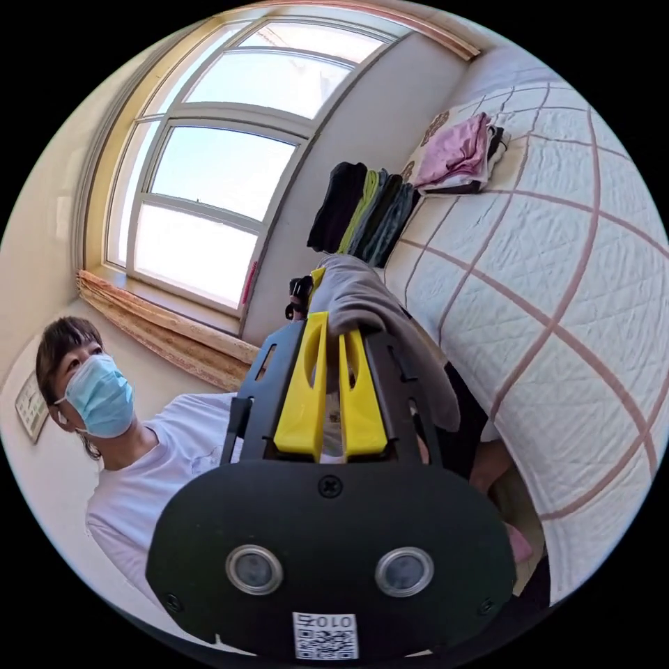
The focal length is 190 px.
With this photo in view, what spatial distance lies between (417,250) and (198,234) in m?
1.396

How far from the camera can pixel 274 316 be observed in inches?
46.71

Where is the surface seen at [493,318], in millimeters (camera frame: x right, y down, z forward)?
(224, -33, 224)

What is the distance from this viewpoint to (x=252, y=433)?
2.43 inches

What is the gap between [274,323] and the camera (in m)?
1.216

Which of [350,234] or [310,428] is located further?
[350,234]

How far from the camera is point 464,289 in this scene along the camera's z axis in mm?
289

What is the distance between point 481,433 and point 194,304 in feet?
5.756

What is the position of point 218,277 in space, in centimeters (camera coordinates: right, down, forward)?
(-85.4, -46.7, 123.3)

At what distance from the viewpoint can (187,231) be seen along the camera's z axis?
1.014m

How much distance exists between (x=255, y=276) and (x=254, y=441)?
115.1 centimetres

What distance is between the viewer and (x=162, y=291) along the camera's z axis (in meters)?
1.179

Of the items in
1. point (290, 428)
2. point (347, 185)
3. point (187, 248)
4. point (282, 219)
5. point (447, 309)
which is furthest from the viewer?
point (187, 248)

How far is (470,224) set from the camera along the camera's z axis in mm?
296

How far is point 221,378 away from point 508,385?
4.223 feet

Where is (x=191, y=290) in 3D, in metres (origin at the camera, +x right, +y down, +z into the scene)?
(-1.104, -0.391, 1.237)

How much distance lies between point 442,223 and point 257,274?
97.5 cm

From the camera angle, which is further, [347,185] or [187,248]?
[187,248]

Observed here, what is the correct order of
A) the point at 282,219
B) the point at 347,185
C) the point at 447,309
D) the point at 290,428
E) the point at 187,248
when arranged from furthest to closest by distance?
the point at 187,248 > the point at 282,219 > the point at 347,185 > the point at 447,309 > the point at 290,428

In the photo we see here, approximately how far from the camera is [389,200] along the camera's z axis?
1.743ft

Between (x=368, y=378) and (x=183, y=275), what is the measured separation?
5.617 feet

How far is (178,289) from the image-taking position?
1201mm
